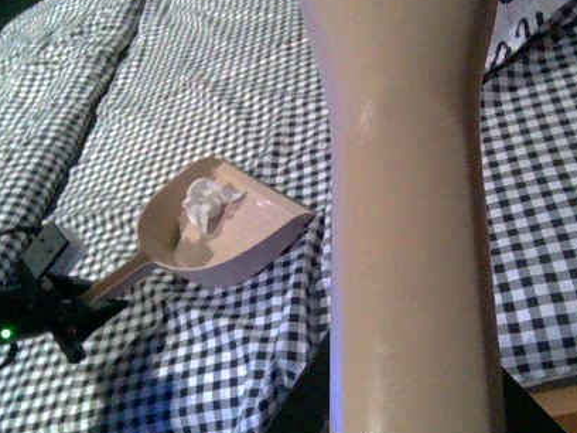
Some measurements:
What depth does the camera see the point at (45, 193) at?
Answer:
103.0 centimeters.
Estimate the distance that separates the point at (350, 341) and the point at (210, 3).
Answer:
139.2 centimeters.
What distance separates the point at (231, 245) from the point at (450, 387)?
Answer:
66.8 centimeters.
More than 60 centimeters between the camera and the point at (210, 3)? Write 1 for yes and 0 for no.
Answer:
1
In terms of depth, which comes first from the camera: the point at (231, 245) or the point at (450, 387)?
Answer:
The point at (450, 387).
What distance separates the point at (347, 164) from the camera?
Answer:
8.7 centimeters.
